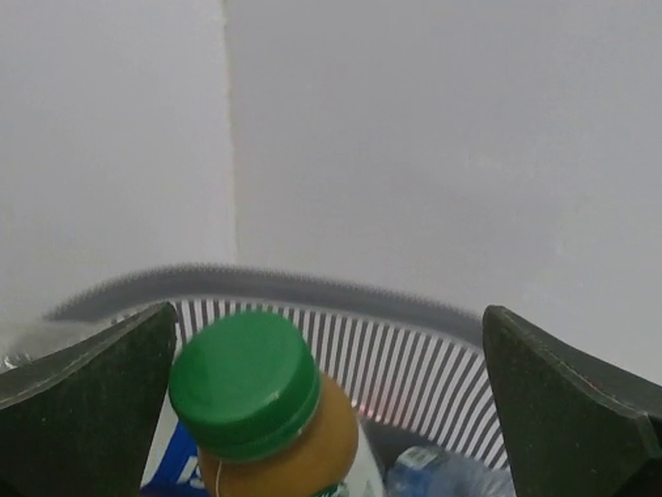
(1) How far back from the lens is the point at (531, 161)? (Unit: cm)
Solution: Somewhere near 29.9 cm.
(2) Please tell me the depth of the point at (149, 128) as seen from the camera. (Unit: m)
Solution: 0.368 m or so.
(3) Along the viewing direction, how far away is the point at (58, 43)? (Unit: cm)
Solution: About 29.0 cm from the camera.
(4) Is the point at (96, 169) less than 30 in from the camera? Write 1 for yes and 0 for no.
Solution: 1
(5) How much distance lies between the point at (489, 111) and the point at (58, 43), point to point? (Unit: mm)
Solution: 248 mm
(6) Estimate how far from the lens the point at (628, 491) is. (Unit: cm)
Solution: Depth: 7.0 cm.
